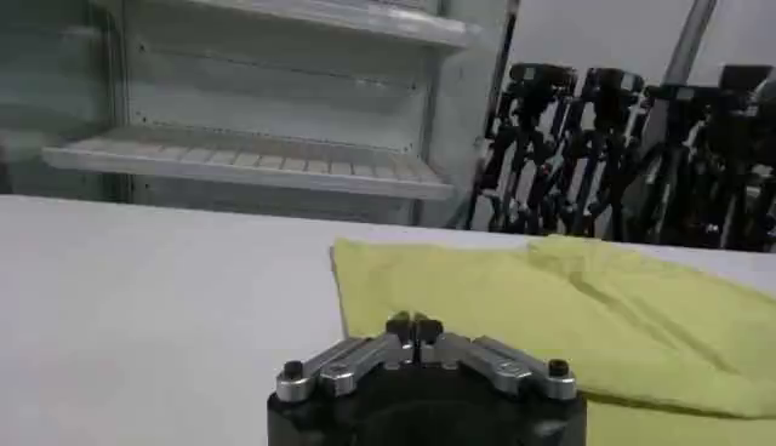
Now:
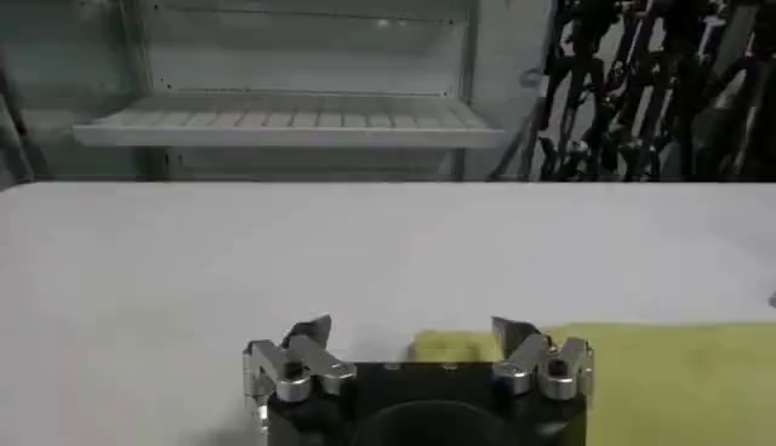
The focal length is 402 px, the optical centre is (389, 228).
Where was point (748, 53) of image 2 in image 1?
[663, 139]
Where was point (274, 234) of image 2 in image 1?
[223, 256]
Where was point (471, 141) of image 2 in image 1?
[424, 193]
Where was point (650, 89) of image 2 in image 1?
[584, 161]
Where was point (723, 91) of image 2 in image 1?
[649, 169]
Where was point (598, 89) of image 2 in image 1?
[537, 157]
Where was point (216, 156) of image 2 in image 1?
[182, 189]
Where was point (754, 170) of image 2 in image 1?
[671, 238]
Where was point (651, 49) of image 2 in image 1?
[583, 127]
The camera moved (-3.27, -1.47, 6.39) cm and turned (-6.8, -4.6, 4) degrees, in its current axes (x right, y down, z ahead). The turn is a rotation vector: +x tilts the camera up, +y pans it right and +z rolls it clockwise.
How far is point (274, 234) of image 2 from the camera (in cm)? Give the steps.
Same point in image 1: (223, 256)
Lens distortion: small
With the camera's turn undone = (223, 256) rotated by (6.8, 4.6, -4) degrees = (261, 218)
Parallax in y = 218 − 234 = -16 px
Pixels from centre = 218 − 228 = -10 px
Depth = (focal length × move down − pixels from centre × move ahead) / parallax = (402 × (-1.47) − (-10) × 6.39) / (-16) = (-590.94 − (-63.9)) / (-16) = -527.04 / (-16) = 32.9 cm
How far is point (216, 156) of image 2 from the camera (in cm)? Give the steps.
Same point in image 1: (182, 189)
Lens distortion: small
With the camera's turn undone = (182, 189) rotated by (6.8, 4.6, -4) degrees = (215, 156)
Parallax in x = 215 − 216 = -1 px, too small to triangulate
Depth by eye ≈ 116.0 cm
